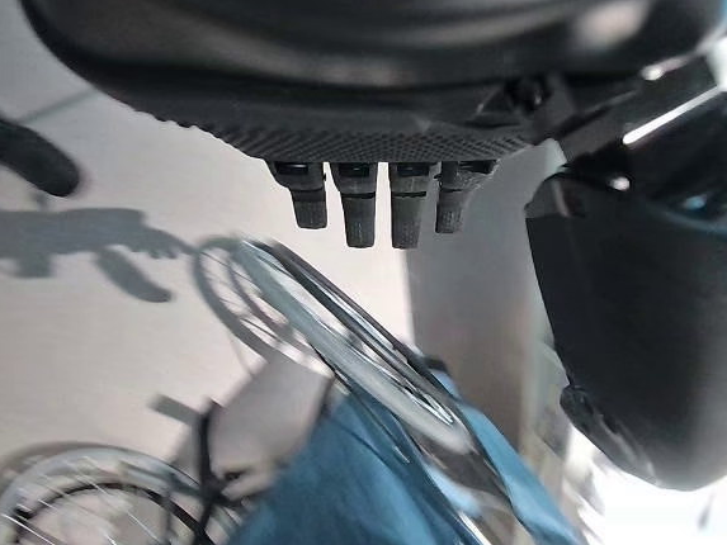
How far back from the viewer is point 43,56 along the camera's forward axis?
0.574 m

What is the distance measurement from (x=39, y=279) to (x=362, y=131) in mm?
787

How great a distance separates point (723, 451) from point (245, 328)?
2.823ft

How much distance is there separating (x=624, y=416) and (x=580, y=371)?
0.010 meters

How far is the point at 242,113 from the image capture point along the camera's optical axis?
63 mm

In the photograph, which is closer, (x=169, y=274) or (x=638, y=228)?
(x=638, y=228)

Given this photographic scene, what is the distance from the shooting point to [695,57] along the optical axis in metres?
0.044

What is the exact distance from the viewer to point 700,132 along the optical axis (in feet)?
0.154

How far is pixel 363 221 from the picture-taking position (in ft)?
0.605

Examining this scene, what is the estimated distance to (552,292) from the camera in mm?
73

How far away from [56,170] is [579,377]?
74.9 cm

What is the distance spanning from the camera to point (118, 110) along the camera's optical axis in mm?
627

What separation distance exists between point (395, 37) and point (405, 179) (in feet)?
0.292

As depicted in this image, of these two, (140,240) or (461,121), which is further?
(140,240)

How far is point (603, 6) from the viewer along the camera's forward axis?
4.5cm

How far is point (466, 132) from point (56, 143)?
29.25 inches

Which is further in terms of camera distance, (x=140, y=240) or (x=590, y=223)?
(x=140, y=240)

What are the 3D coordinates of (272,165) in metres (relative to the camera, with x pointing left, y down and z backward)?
(0.024, -0.028, -0.103)

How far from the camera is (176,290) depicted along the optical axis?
2.480 feet

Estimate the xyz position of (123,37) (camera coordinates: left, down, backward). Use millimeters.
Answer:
(28, -28, -48)

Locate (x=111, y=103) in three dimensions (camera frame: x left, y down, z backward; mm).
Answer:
(389, -261, -621)
